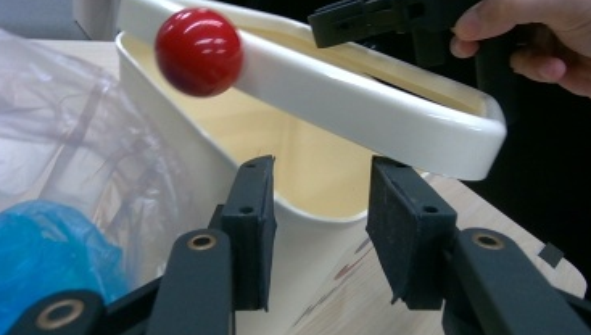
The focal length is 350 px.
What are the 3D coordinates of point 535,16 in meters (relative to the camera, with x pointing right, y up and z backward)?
(0.120, 0.076, -0.172)

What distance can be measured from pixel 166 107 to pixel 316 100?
7.3 centimetres

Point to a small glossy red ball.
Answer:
[198,53]

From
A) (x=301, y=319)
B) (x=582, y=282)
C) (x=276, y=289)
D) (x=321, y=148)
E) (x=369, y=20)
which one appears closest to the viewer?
(x=276, y=289)

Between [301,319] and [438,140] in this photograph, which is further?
[301,319]

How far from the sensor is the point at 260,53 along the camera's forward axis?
0.12 meters

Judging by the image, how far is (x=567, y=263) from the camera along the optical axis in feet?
1.38

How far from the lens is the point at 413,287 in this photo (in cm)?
7.8

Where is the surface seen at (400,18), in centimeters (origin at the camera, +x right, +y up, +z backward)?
(6.0, 8.6, -19.9)

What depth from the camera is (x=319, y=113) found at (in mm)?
110

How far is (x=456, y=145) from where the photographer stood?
100 millimetres

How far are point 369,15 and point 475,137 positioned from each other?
0.14 metres

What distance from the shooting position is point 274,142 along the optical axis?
0.998 ft

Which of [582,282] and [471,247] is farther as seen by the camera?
[582,282]

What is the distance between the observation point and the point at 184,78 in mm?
109

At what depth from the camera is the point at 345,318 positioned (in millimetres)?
263

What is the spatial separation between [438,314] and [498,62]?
0.20 m

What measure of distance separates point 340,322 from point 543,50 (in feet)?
0.72
